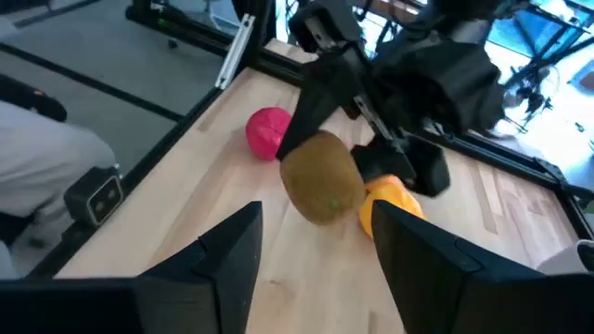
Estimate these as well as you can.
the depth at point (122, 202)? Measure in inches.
~13.9 inches
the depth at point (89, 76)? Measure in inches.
~67.0 inches
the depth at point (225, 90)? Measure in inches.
~22.3 inches
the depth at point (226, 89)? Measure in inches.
~22.5 inches
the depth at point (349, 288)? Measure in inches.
~14.3 inches
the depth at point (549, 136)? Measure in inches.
~111.3 inches
